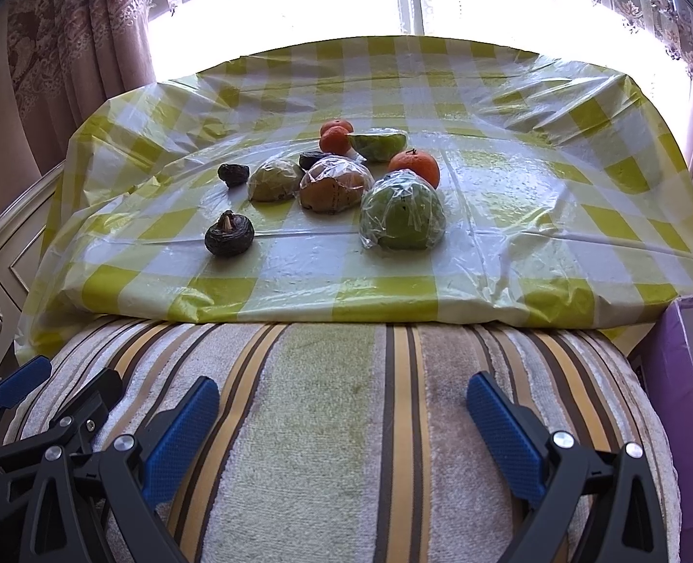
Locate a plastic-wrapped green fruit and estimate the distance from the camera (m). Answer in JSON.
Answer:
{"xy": [403, 212], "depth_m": 0.186}

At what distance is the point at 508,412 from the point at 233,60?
0.802m

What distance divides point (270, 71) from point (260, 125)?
170 millimetres

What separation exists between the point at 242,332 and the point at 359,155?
9.79 inches

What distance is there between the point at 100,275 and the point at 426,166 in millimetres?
297

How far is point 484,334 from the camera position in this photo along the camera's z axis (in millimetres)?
148

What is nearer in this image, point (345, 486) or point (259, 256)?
point (345, 486)

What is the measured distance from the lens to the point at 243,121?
0.528 metres

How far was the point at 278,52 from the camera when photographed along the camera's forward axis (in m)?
0.529

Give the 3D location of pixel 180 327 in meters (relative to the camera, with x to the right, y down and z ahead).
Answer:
(-0.107, 0.028, 0.171)

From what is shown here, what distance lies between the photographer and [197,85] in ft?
1.720

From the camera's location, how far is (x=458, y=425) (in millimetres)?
102

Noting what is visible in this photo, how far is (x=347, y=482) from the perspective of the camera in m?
0.085

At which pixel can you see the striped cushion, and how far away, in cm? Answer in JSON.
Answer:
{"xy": [326, 462], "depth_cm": 9.3}

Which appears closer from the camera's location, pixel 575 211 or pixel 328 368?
pixel 328 368

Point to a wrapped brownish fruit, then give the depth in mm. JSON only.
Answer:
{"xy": [335, 183], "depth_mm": 231}

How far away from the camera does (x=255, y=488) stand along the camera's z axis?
3.24 inches

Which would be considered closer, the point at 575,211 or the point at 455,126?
the point at 575,211

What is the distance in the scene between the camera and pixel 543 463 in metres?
0.057

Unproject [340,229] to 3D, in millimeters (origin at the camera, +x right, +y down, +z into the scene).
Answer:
(-4, -40, 225)
